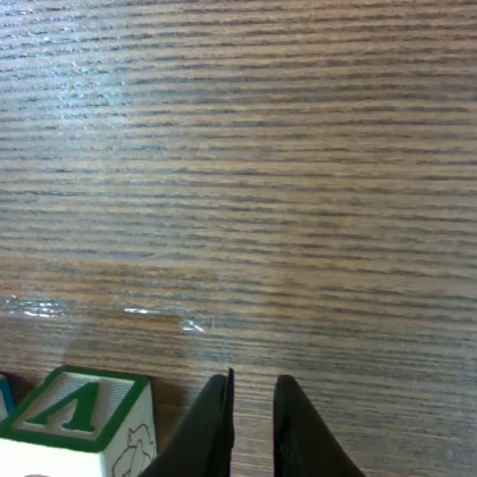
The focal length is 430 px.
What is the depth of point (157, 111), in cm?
10.0
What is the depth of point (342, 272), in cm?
10.4
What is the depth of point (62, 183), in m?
0.109
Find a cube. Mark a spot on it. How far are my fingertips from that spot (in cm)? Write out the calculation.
Where the fingertips would meet: pixel (252, 395), depth ≈ 9.5 cm
Cube: pixel (76, 432), depth ≈ 10.2 cm
Ahead = object depth − fingertip depth = 10.2 − 9.5 = 0.7 cm
Right of the fingertips ≈ -4.2 cm
Down from the fingertips ≈ 1.2 cm
Straight-line distance = √(ahead² + right² + down²) = √(0.7² + (-4.2)² + 1.2²) = 4.4 cm
